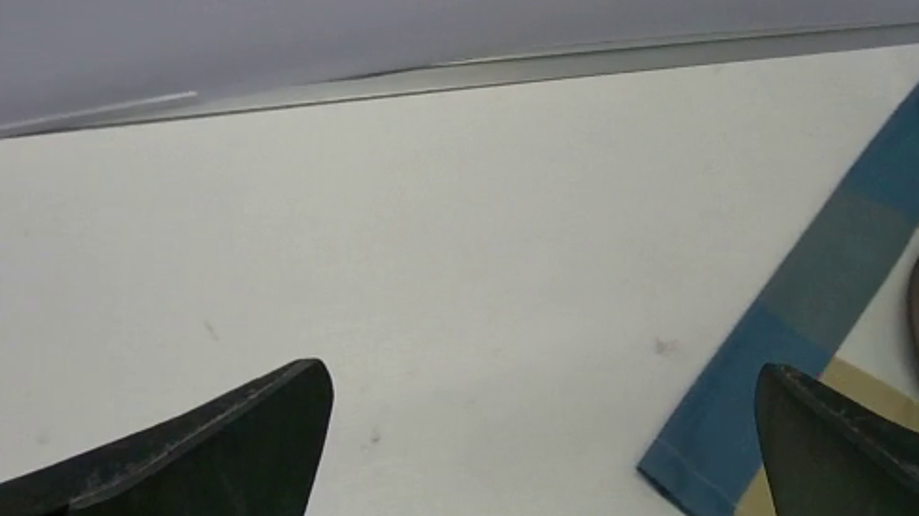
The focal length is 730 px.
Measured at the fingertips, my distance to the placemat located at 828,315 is 397 mm.
